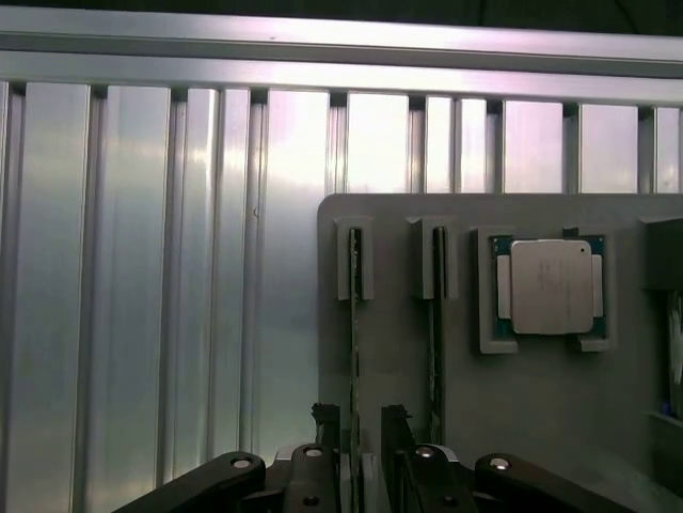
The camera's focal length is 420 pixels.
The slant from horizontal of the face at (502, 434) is 1°.
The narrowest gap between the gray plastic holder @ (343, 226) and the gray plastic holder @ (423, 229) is 2 centimeters.
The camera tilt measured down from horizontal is 87°.
